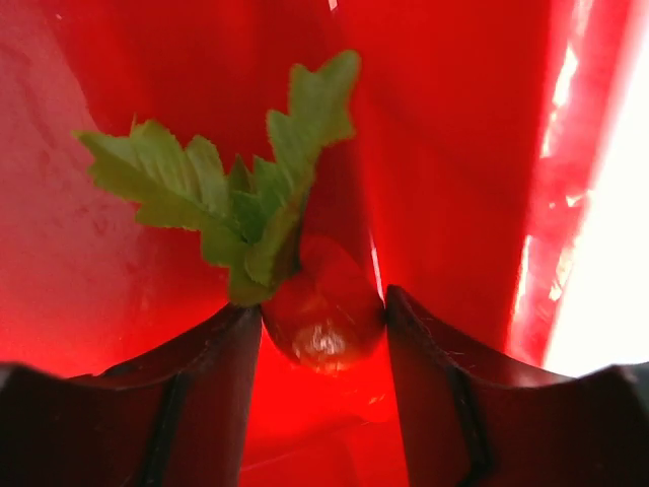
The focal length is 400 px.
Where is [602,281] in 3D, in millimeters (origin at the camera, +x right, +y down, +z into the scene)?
(147, 19, 211)

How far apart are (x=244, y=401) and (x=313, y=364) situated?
2.4 cm

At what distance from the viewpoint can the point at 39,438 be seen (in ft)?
0.13

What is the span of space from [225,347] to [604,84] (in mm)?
150

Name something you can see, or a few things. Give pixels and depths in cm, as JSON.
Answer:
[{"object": "orange carrot", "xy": [330, 288], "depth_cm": 12.1}]

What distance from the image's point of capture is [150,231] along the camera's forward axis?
12.7 cm

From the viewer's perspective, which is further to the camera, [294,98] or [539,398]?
[294,98]

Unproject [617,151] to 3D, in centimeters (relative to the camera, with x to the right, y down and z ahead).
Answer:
(11.5, -3.8, 15.6)

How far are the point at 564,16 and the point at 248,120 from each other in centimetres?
9.9

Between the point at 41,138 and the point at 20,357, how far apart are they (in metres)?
0.09

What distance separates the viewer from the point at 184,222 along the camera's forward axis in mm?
107

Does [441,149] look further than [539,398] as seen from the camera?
Yes

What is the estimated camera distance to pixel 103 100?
0.10 metres

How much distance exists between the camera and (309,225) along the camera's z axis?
0.14m

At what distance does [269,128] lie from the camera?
10.3 centimetres

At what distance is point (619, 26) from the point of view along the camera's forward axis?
123 millimetres

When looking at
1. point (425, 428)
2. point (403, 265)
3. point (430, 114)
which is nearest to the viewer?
point (425, 428)

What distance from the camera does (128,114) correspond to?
10.4 centimetres
